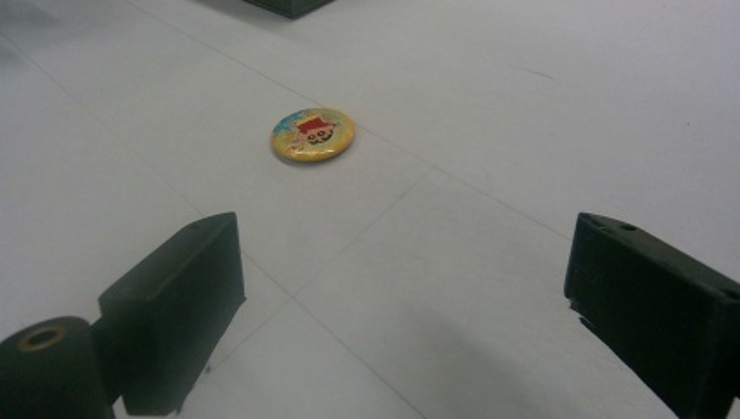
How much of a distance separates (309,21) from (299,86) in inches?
3.49

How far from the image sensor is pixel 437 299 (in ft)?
0.471

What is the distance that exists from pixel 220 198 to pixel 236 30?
174mm

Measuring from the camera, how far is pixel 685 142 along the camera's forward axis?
0.637ft

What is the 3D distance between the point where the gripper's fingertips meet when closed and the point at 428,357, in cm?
4.9

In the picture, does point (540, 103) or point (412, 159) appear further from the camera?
point (540, 103)

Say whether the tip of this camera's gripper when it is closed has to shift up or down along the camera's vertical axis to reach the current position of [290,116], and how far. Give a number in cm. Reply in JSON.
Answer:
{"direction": "up", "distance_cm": 5.7}

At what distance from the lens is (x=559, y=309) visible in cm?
13.9

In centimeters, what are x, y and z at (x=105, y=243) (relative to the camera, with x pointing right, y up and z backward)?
(-11.6, -1.5, -16.5)

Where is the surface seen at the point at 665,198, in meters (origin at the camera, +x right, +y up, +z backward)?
(0.135, 0.005, -0.171)

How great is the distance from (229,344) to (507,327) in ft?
0.326

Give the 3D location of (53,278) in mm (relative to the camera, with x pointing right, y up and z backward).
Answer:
(-130, -29, -155)

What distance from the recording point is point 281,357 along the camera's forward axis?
132 millimetres

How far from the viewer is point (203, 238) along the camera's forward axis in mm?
78

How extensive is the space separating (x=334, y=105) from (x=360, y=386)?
155mm

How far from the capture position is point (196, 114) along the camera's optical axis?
0.223 meters

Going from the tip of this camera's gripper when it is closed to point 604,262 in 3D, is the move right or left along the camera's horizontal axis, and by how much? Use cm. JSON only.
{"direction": "right", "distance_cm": 4.1}

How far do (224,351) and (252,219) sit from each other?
60 mm

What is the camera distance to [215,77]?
0.812 feet

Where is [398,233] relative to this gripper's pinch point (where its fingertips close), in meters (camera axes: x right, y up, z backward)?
(0.004, -0.004, -0.051)

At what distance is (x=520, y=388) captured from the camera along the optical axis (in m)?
0.123

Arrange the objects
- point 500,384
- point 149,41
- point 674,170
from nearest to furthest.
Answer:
point 500,384, point 674,170, point 149,41

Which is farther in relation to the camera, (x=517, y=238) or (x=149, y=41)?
(x=149, y=41)

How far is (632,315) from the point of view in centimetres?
7.4

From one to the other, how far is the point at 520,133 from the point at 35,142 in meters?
0.268

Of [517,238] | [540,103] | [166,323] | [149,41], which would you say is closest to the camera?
[166,323]

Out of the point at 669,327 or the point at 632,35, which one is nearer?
the point at 669,327
